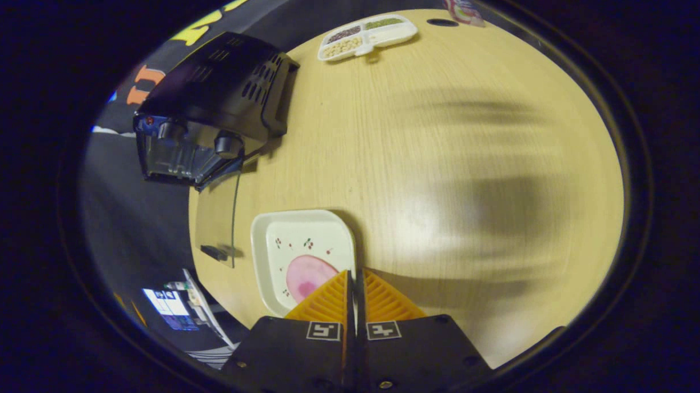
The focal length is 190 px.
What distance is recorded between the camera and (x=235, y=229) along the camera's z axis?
0.276 meters

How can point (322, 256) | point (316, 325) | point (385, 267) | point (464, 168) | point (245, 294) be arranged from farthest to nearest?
point (245, 294)
point (322, 256)
point (385, 267)
point (464, 168)
point (316, 325)

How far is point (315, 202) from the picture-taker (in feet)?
0.590

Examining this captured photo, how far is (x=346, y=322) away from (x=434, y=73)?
0.236m

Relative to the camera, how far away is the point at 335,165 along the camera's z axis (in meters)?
0.172

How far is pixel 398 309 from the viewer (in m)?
0.084

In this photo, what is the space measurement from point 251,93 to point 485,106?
0.250 meters

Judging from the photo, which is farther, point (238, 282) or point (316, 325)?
point (238, 282)

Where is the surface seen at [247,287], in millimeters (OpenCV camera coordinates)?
(-183, 182, 253)

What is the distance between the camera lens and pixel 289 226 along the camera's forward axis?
19.3cm

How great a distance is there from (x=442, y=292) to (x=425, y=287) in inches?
0.62

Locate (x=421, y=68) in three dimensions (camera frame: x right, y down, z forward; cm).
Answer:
(7.4, -15.2, 13.4)

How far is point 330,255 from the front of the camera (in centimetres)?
16.2

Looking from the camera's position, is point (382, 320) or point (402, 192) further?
point (402, 192)

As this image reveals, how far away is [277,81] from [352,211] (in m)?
0.241

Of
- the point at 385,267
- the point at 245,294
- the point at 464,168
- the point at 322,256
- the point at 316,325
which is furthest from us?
the point at 245,294

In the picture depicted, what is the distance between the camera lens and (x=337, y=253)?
0.520ft

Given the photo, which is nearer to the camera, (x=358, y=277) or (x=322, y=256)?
(x=358, y=277)

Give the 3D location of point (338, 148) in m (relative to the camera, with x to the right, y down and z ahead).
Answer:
(-0.011, -0.053, 0.173)

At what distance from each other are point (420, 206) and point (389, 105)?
0.108 meters

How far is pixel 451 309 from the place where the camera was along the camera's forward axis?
0.334 feet

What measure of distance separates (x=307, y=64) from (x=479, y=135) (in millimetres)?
302

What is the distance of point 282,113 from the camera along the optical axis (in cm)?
23.6
